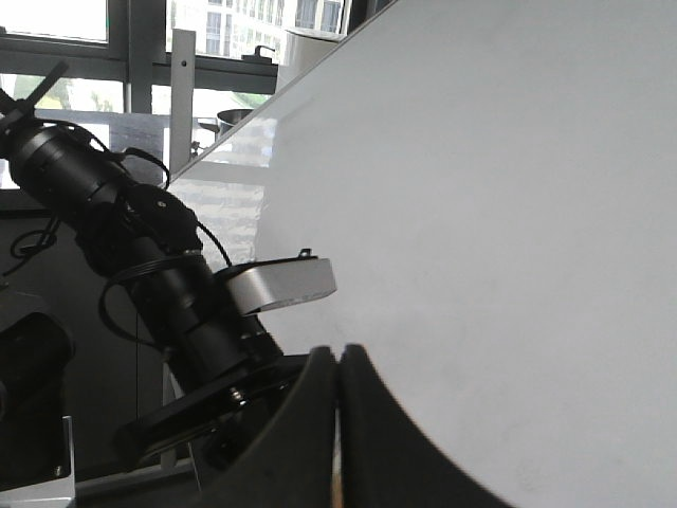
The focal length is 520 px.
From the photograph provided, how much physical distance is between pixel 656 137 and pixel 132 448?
46.5cm

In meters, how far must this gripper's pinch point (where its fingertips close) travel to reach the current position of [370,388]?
0.028

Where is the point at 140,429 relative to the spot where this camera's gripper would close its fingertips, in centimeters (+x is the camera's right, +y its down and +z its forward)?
(-10.4, 6.3, 14.9)

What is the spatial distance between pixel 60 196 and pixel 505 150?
40.9 centimetres

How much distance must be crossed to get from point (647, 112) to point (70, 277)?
3.353ft

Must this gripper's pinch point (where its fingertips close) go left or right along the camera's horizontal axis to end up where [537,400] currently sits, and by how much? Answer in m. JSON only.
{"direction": "right", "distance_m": 0.138}

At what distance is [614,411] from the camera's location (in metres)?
0.341

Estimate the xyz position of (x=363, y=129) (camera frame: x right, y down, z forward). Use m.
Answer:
(0.029, -0.156, 0.712)

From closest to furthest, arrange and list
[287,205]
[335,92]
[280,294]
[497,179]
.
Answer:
[280,294], [497,179], [287,205], [335,92]

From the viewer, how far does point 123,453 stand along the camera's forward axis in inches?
10.58

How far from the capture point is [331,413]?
84mm

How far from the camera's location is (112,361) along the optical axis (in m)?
1.175

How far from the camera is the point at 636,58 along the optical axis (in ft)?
1.706

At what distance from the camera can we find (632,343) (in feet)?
1.187

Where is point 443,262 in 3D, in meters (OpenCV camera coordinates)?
(0.096, 0.019, 0.492)

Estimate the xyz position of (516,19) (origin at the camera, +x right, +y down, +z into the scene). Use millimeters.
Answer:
(226, -290, 679)

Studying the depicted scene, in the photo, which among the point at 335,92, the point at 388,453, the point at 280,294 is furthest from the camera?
the point at 335,92

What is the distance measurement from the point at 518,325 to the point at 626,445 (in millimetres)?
113

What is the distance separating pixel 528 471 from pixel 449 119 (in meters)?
0.409

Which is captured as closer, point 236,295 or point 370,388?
point 370,388

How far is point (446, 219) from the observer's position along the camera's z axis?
524mm

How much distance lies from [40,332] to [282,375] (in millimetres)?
298

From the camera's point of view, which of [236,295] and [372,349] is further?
[372,349]

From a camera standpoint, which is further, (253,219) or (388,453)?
(253,219)

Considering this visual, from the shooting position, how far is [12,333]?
466mm

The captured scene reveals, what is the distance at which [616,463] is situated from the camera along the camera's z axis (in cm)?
32.3

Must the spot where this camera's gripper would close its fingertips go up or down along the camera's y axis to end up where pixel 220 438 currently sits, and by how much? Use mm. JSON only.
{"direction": "down", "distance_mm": 82}
